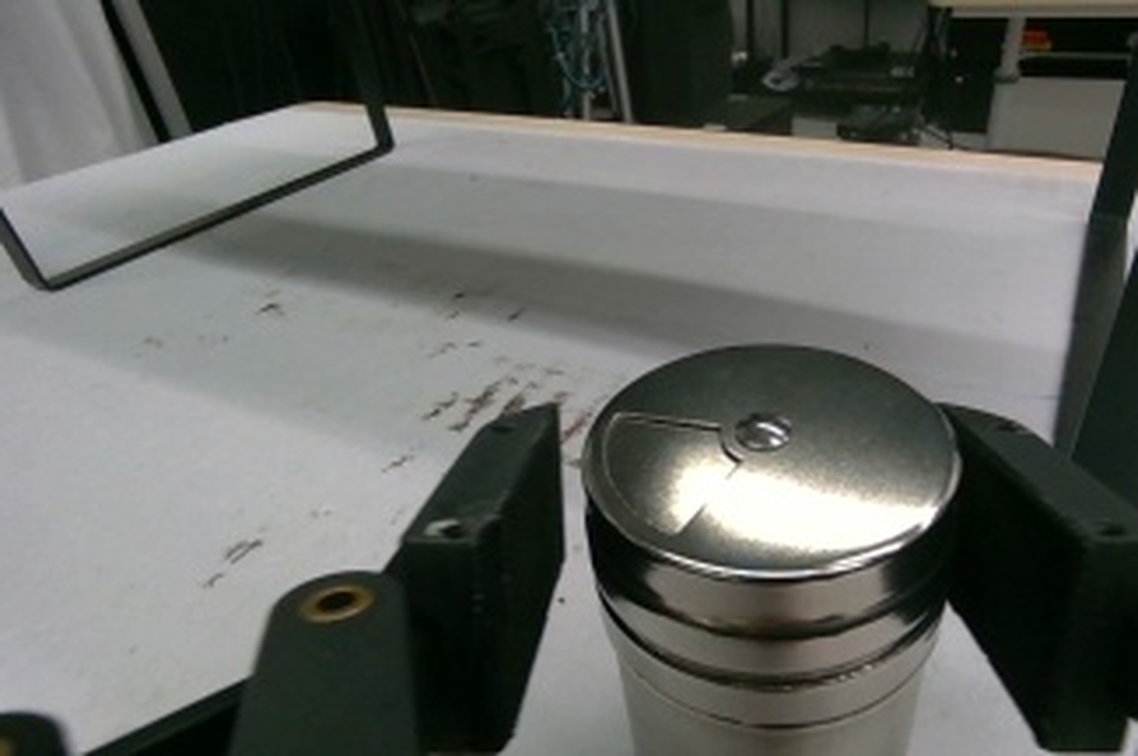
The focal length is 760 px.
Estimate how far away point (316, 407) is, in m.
0.24
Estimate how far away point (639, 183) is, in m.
0.39
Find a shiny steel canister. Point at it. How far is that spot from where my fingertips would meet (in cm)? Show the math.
Where the fingertips would meet: pixel (735, 475), depth ≈ 11.2 cm
Shiny steel canister: pixel (772, 460), depth ≈ 7.6 cm
Forward = object depth - fingertip depth = 7.6 - 11.2 = -3.6 cm
Right of the fingertips ≈ 0.1 cm
Down from the fingertips ≈ -0.4 cm
Straight-line distance = √(forward² + right² + down²) = √((-3.6)² + 0.1² + (-0.4)²) = 3.6 cm
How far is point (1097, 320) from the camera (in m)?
0.25
